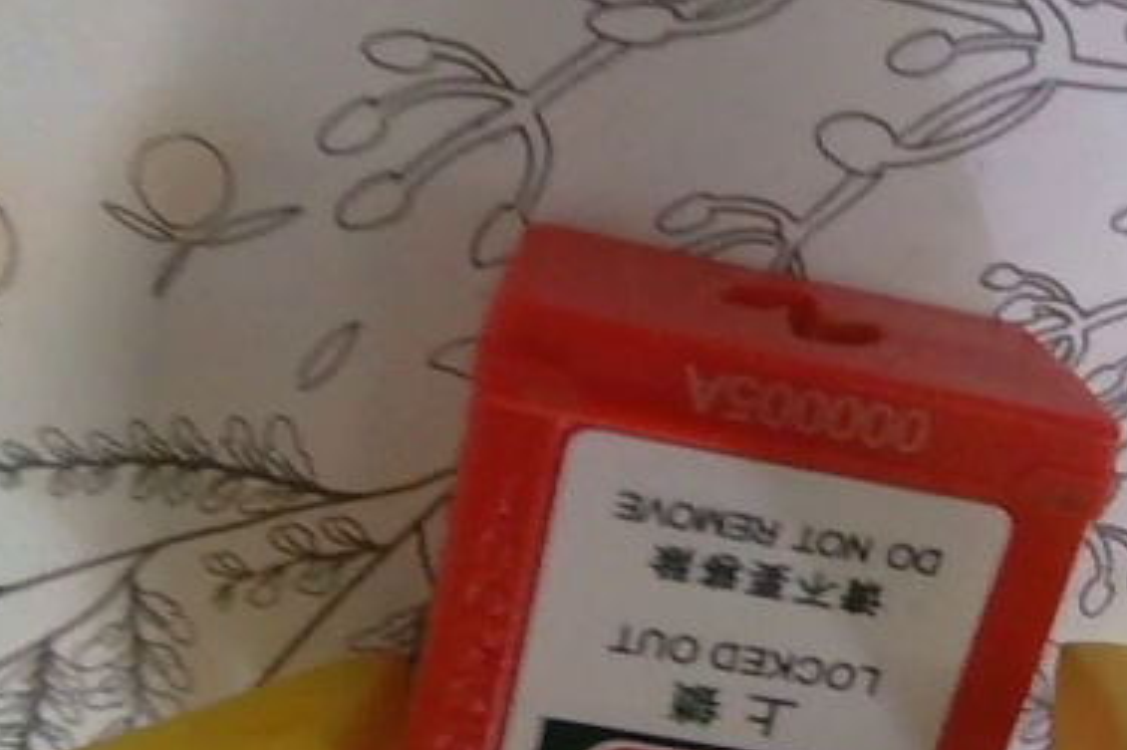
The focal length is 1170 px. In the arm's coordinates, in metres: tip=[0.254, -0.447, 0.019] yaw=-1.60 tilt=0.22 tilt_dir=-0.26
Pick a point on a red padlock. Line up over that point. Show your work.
Red padlock: at (772, 518)
Where the gripper would land: (728, 708)
Error right in the image ≈ 0.002 m
Error up in the image ≈ 0.024 m
Image right, in the arm's axes = (cos(yaw), sin(yaw)) = (cos(-1.60), sin(-1.60)) = (-0.029, -1.000)
Image up, in the arm's axes = (-sin(yaw), cos(yaw)) = (1.000, -0.029)
Move = error right × image right + error up × image up = 0.002 × (-0.029, -1.000) + 0.024 × (1.000, -0.029) = (0.024, -0.003) m
Goal = tip + move = (0.254, -0.447) + (0.024, -0.003) = (0.278, -0.450) m
Distance to move = √(0.024² + (-0.003)²) = 0.024 m
Lined up already (within 0.02 m)? 0.024 ≥ 0.02, so no
